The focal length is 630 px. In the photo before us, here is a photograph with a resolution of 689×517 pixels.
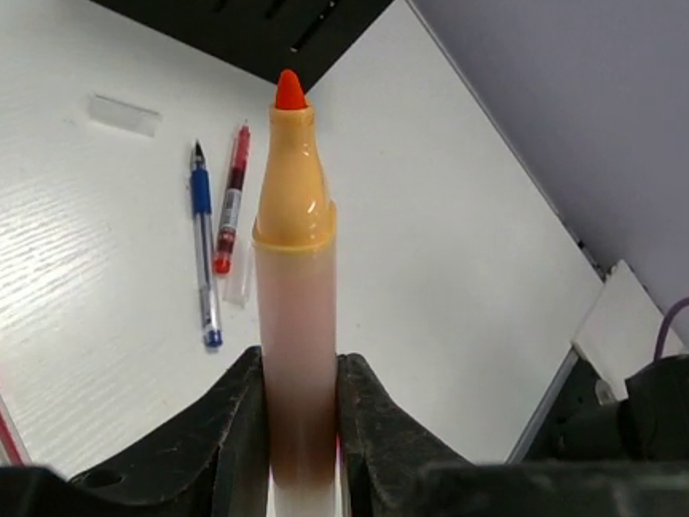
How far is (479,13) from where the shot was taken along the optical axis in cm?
68.8

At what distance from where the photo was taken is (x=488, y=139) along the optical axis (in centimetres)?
64.9

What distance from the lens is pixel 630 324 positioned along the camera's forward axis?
659 millimetres

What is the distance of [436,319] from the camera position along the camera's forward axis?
0.475 m

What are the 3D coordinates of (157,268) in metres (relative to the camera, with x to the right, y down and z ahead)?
(-0.104, 0.006, 0.344)

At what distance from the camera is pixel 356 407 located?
0.103 m

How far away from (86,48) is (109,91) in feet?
0.102

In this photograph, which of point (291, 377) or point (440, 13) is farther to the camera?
point (440, 13)

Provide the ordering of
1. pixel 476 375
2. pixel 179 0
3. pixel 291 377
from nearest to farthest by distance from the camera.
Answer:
1. pixel 291 377
2. pixel 179 0
3. pixel 476 375

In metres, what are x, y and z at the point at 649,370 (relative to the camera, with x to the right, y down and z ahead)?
(0.210, 0.077, 0.427)

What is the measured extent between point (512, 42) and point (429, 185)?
0.240 metres

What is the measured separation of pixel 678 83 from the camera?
0.611 m

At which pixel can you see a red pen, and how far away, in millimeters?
(233, 200), 390 millimeters

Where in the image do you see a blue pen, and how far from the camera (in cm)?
[203, 246], 36.6 cm

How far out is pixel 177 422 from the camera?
93 mm

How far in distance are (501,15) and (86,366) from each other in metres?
0.569

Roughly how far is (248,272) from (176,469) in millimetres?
309

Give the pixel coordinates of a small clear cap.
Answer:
(123, 114)

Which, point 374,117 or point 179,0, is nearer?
point 179,0

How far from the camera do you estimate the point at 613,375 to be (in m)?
0.595
